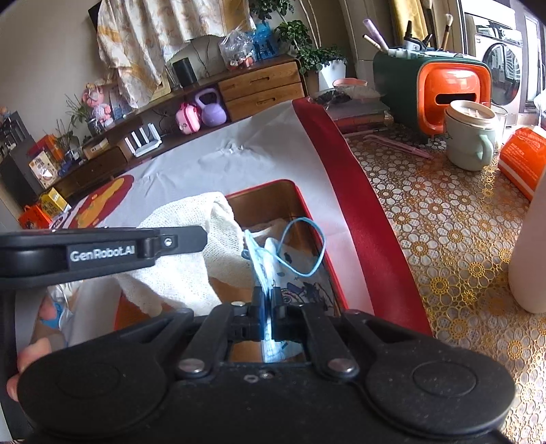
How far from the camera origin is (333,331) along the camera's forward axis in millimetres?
79

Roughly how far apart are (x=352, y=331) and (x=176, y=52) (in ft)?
5.910

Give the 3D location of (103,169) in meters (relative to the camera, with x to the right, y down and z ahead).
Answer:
(-1.244, -0.470, 1.585)

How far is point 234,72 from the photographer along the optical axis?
132.0 centimetres

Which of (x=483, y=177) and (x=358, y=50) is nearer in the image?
(x=483, y=177)

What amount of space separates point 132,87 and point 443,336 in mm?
1962

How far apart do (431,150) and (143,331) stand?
1.332 ft

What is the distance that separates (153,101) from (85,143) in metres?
0.620

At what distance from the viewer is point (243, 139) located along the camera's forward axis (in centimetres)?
47.0

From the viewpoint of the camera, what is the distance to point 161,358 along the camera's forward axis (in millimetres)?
62

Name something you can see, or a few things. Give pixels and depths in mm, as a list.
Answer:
- blue face mask [264, 270]: 149 mm

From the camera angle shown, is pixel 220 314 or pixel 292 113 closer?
pixel 220 314

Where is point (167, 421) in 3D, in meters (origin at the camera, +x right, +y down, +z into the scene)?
(-0.021, 0.040, 0.039)

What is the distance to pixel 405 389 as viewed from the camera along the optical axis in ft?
0.150

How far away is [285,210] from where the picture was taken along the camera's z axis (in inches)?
10.06

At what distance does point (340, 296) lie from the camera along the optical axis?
0.142m

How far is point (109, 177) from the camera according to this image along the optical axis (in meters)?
1.651

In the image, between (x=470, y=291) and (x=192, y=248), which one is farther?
(x=470, y=291)
